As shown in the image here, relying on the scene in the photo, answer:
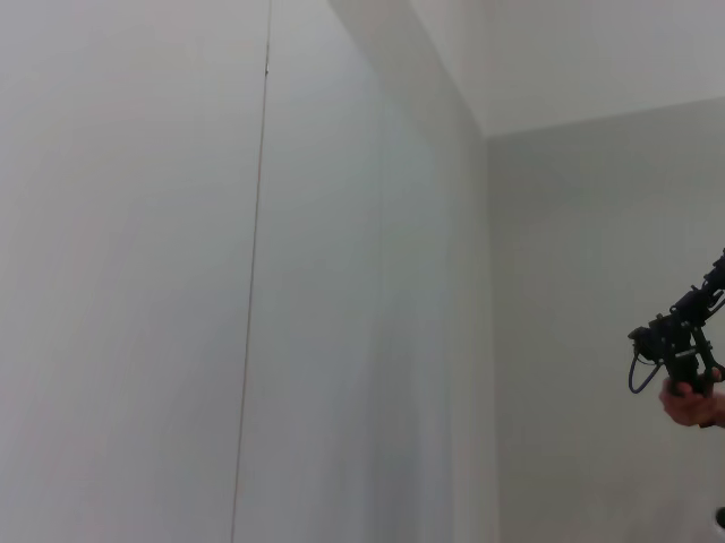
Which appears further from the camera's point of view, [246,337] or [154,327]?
[246,337]

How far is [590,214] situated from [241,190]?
122.2 centimetres

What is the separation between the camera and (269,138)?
0.807 m

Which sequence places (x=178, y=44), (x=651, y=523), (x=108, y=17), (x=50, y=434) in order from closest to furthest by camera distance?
(x=50, y=434) → (x=108, y=17) → (x=178, y=44) → (x=651, y=523)

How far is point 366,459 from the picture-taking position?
97.4 cm

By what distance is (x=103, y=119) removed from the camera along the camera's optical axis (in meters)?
0.566

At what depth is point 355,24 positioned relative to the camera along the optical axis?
3.548 ft

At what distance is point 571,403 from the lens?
1632 mm

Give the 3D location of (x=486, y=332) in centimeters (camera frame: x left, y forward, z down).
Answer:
(-32.2, 169.3, 14.0)

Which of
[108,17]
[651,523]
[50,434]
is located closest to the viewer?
[50,434]

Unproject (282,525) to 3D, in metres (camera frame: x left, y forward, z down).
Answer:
(0.079, 0.758, 0.274)

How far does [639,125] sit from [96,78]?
1.513 m

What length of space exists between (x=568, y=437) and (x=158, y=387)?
1249mm

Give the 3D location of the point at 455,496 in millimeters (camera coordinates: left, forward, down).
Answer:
(-194, 1338, 427)

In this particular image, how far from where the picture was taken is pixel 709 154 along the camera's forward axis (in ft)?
5.431

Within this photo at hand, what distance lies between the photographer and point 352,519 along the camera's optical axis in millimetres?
920

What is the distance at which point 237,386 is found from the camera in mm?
701

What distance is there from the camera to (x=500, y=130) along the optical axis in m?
1.906

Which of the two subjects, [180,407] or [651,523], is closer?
[180,407]

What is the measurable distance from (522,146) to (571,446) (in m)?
0.790

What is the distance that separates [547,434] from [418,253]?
64.9 cm

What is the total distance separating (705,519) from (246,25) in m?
1.346

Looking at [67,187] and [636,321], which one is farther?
[636,321]
